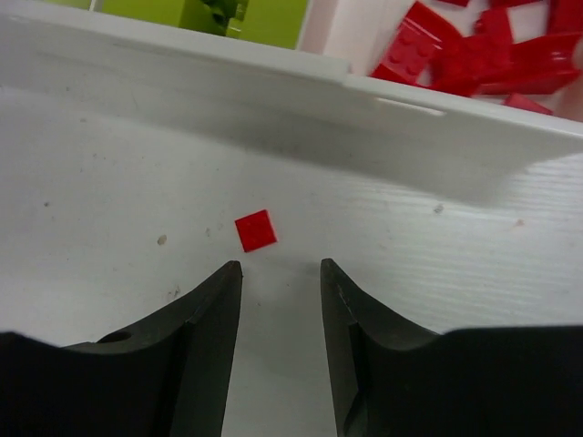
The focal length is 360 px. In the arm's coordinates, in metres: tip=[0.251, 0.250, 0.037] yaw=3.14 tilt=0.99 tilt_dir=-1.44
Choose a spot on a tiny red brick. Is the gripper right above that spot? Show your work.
Tiny red brick: pixel (253, 228)
Spot straight below the gripper: (288, 266)
Gap right in the image ~ -0.016 m
Gap up in the image ~ 0.018 m
Image right, in the arm's axes = (cos(yaw), sin(yaw)) = (cos(3.14), sin(3.14)) = (-1.000, 0.002)
Image up, in the arm's axes = (-sin(yaw), cos(yaw)) = (-0.002, -1.000)
Move = gap right * image right + gap up * image up = -0.016 * (-1.000, 0.002) + 0.018 * (-0.002, -1.000) = (0.016, -0.018) m
Goal = tip + move = (0.251, 0.250) + (0.016, -0.018) = (0.267, 0.232) m
Length of the move = sqrt(0.016**2 + (-0.018)**2) = 0.024 m
Lined up (within 0.02 m)? 0.024 >= 0.02, so no
